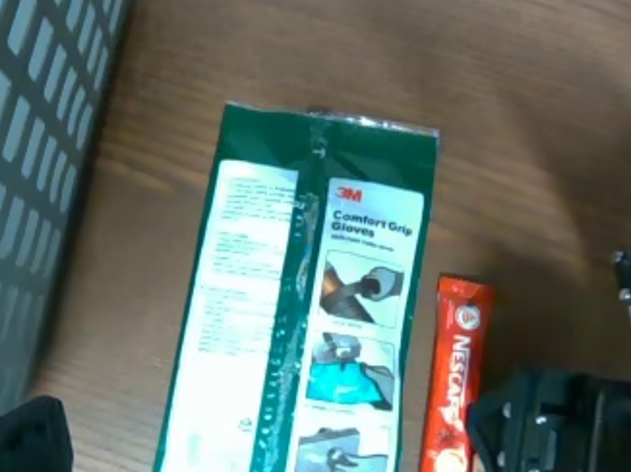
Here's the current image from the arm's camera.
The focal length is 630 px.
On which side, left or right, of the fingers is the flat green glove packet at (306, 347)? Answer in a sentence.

Aligning the TCP with the flat green glove packet at (306, 347) requires a shift to the left.

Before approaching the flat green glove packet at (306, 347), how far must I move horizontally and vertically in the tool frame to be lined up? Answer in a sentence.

In the gripper frame, pointing the fingers straight at the flat green glove packet at (306, 347) calls for a shift of 1.3cm left and 15.6cm down.

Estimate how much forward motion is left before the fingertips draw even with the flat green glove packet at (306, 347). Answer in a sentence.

Measured along the approach axis, the fingertips are short of the flat green glove packet at (306, 347) by 21.8cm.

